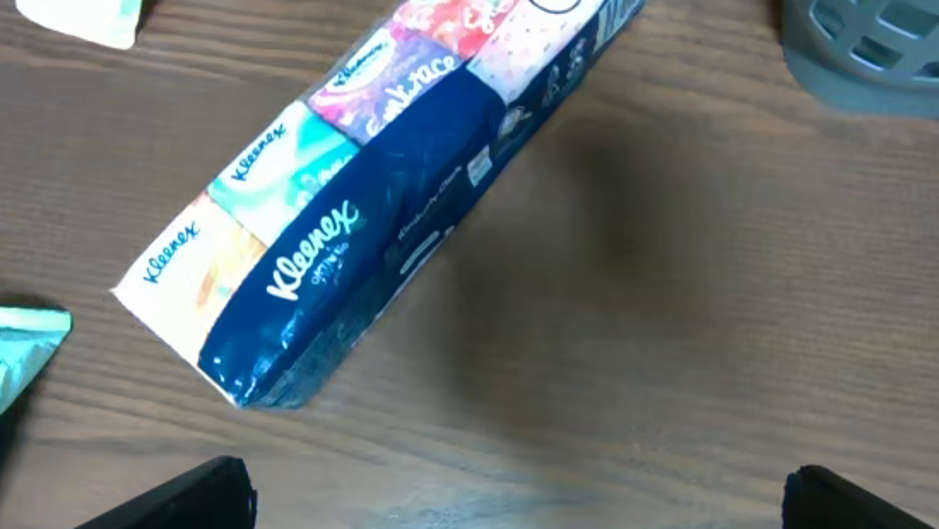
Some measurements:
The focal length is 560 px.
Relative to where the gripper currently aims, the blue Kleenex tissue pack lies 0.059 m to the left and 0.007 m up.
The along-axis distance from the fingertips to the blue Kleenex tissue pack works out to 0.137 m.
